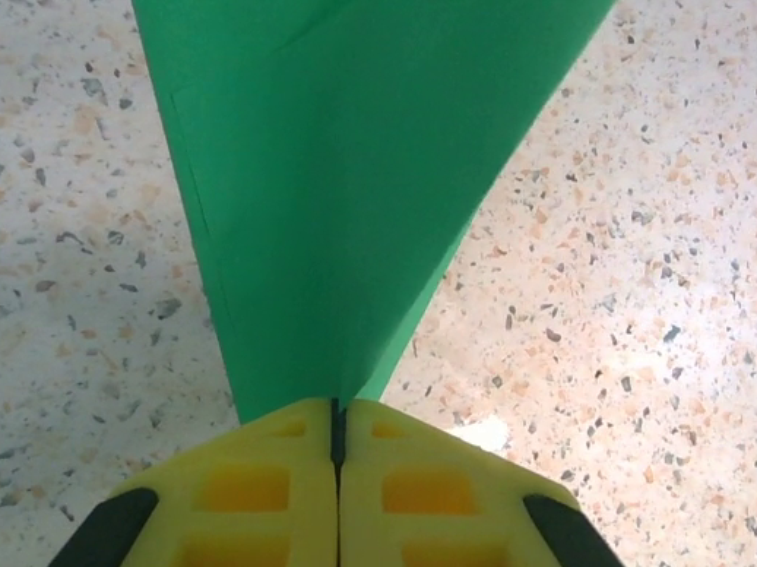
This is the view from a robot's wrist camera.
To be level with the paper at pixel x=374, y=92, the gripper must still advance 3.6 centimeters.
